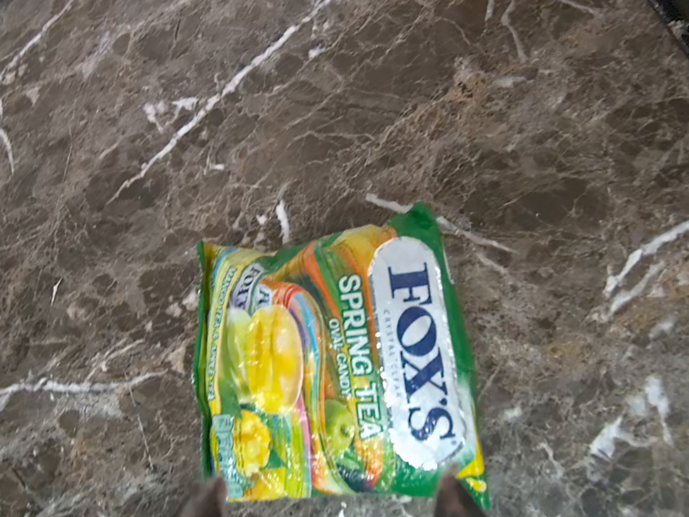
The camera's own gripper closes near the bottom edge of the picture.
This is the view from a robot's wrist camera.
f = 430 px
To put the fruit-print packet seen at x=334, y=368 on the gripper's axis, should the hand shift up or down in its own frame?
down
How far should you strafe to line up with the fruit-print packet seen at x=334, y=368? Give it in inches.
right 0.1 in
